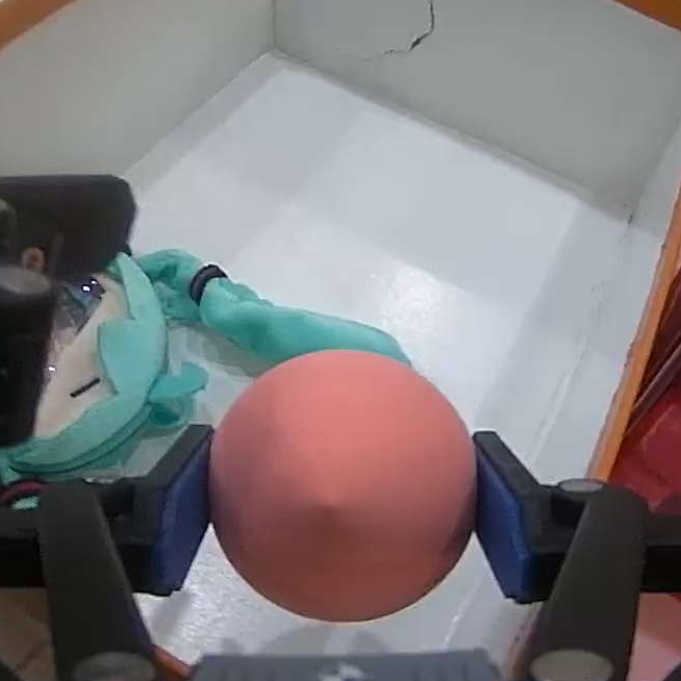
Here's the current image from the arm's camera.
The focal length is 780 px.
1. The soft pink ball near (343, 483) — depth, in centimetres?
10.5 cm
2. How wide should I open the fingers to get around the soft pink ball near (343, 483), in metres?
0.040 m
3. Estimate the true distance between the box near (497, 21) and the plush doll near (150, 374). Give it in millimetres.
207 mm
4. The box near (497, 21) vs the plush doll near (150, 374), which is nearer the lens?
the plush doll
